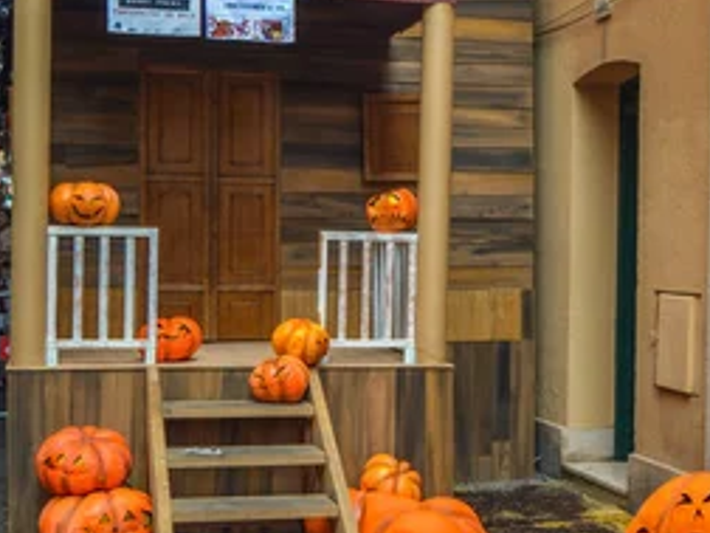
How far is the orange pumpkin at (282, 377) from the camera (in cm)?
708.2
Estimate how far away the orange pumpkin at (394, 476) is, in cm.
703.9
